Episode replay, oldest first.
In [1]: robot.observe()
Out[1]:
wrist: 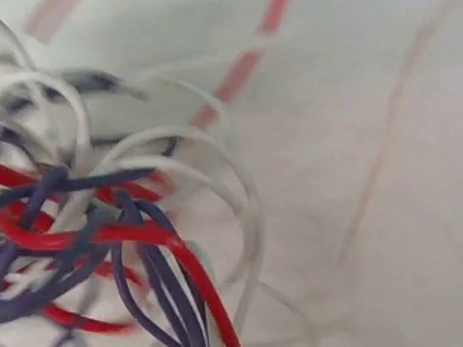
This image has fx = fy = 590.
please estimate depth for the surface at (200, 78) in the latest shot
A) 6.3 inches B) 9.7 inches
A
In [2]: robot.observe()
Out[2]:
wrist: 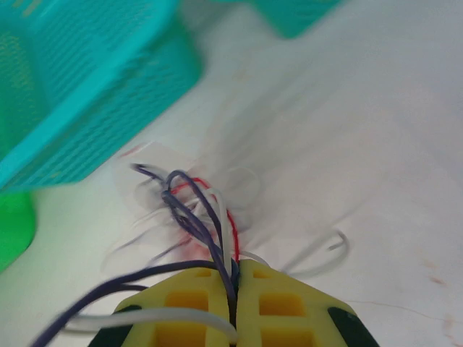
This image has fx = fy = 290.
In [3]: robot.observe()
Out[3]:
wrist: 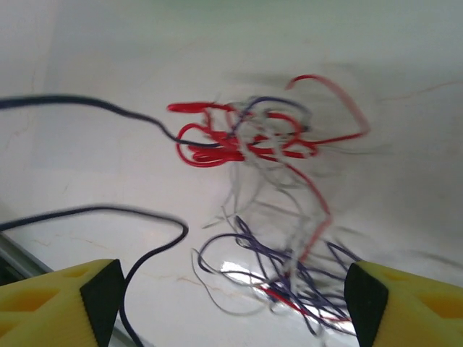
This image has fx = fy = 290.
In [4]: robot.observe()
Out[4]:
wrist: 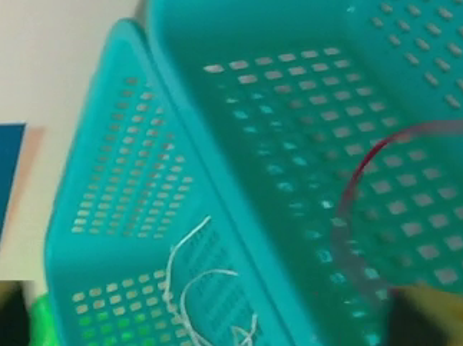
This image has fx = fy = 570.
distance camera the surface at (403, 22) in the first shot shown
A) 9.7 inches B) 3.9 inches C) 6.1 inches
C
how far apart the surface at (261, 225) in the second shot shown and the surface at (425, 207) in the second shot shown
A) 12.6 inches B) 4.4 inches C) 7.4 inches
B
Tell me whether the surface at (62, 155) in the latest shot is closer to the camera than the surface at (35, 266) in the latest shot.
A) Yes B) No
A
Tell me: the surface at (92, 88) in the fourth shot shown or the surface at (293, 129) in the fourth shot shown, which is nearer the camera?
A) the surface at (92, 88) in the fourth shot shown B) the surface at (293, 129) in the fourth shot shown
B
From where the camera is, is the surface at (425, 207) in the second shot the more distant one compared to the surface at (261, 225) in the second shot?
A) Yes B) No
B
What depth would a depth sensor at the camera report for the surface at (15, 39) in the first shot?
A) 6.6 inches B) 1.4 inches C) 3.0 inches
A
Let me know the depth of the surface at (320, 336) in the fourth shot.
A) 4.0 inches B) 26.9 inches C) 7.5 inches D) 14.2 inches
C
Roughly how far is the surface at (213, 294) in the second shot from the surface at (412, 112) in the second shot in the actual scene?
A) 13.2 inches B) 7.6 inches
B
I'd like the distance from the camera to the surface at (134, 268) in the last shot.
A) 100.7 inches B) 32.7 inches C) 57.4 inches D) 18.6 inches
D
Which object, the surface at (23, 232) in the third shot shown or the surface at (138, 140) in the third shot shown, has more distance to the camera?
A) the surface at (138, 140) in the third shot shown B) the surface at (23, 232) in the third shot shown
B
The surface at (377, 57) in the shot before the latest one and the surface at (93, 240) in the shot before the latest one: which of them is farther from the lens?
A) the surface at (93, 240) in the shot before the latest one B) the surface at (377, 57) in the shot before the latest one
A
